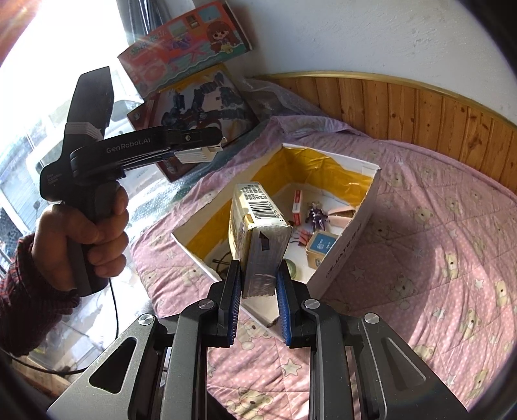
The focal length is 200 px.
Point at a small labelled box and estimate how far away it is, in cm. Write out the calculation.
Position in the image: (322, 241)
Opposite edges: (307, 263), (328, 232)
Size in pixels = sqrt((328 - 307)**2 + (263 - 232)**2) = 37 px
Real size ~ 6.1 cm
Depth = focal length * real size / size in pixels = 200 * 6.1 / 37 = 33.0 cm
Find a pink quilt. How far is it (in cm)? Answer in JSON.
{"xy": [413, 282], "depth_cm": 24.4}
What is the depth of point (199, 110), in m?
0.67
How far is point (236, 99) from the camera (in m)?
0.72
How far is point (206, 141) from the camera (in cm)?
17.2
